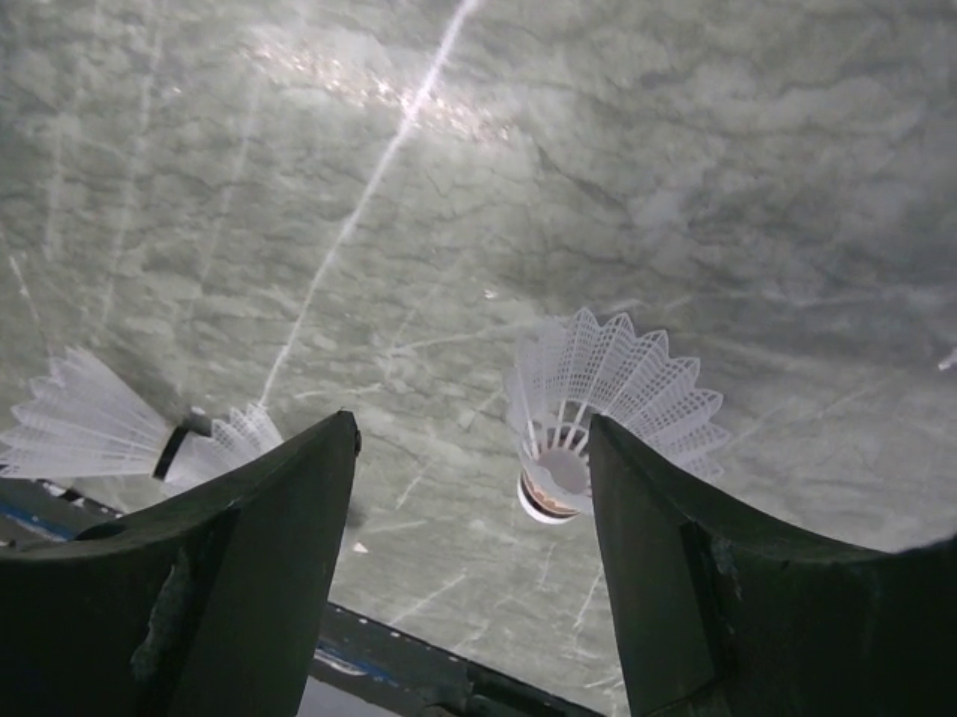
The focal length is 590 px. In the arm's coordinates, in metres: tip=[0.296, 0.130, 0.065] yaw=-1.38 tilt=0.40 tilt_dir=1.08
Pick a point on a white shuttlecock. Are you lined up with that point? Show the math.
White shuttlecock: pixel (579, 369)
Going straight down, the gripper lands at: (525, 320)
Gap right in the image ≈ 0.019 m
Gap up in the image ≈ -0.015 m
Image right, in the arm's axes = (cos(yaw), sin(yaw)) = (cos(-1.38), sin(-1.38)) = (0.190, -0.982)
Image up, in the arm's axes = (-sin(yaw), cos(yaw)) = (0.982, 0.190)
Move = gap right · image right + gap up · image up = 0.019 · (0.190, -0.982) + (-0.015) · (0.982, 0.190) = (-0.011, -0.022) m
Target = tip + move = (0.296, 0.130) + (-0.011, -0.022) = (0.285, 0.108) m
Length of the move = √((-0.011)² + (-0.022)²) = 0.025 m
Lined up (within 0.02 m)? 0.025 ≥ 0.02, so no
